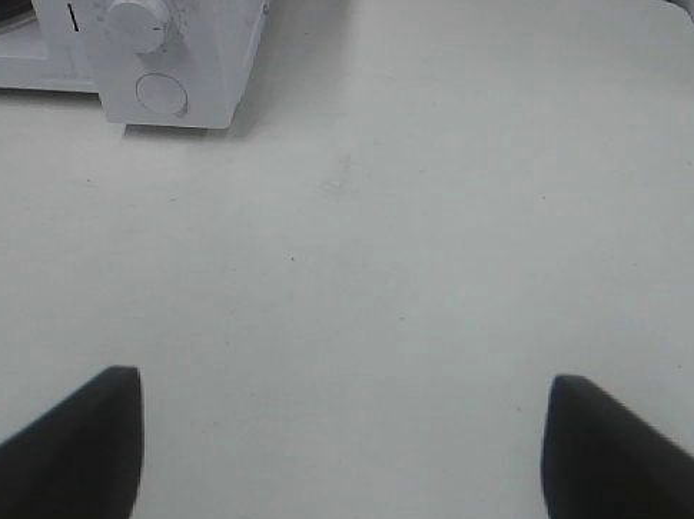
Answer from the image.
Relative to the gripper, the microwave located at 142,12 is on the left.
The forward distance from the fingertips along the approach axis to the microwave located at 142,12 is 36 cm.
